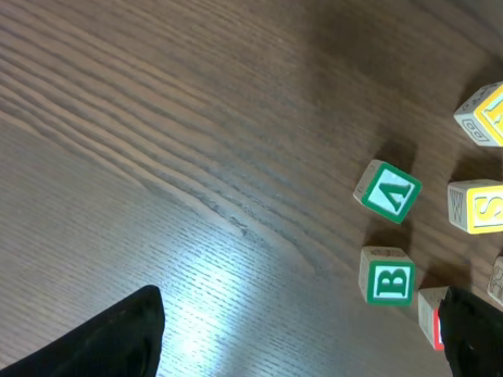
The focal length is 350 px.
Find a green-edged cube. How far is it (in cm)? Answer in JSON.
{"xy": [387, 190], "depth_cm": 22.3}
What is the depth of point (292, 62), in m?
0.243
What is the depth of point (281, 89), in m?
0.245
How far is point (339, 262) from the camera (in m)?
0.260
